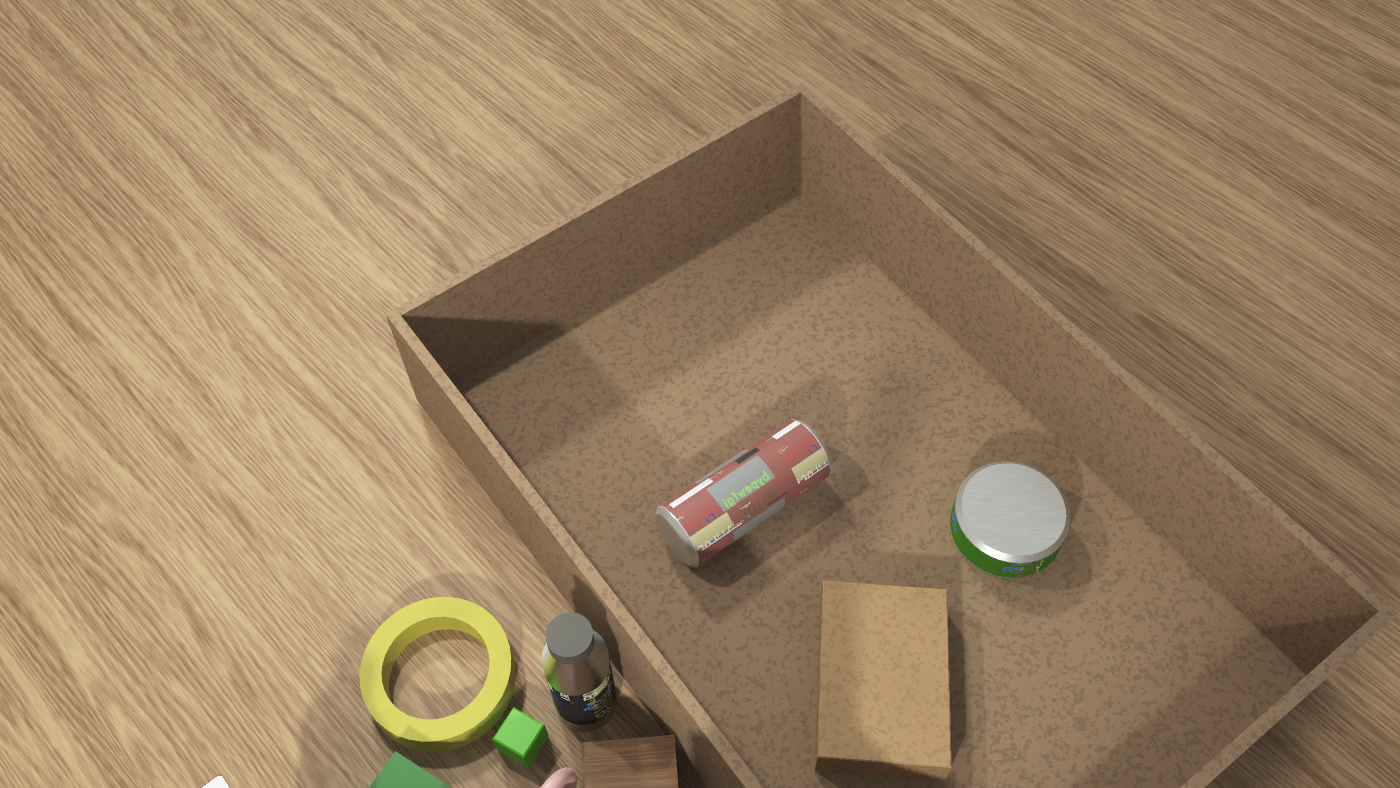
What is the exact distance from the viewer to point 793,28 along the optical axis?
1283 mm

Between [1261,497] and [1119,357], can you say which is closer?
[1261,497]

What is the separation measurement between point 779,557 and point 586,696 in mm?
200

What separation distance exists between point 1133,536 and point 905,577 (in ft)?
0.590

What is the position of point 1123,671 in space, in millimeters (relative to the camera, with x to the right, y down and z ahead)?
(304, 199, 912)

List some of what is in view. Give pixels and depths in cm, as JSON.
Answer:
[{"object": "can", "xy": [1009, 519], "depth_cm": 94.0}, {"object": "box", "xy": [883, 681], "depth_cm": 87.8}]

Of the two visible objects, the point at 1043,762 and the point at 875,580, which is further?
the point at 875,580

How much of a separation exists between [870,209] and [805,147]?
0.087 metres

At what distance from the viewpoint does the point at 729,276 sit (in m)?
1.109

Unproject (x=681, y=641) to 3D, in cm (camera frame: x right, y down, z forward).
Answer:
(-1.4, 18.1, 92.8)

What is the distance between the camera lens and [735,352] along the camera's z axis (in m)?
1.066

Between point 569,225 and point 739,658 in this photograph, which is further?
point 569,225

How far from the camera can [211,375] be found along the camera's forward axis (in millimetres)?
1063

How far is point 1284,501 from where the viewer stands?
3.242ft

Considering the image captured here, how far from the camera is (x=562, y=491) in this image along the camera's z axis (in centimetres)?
99.6

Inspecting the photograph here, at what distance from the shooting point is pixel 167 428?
1035 mm

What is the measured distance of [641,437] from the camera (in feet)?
3.354

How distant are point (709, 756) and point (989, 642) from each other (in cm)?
24.5
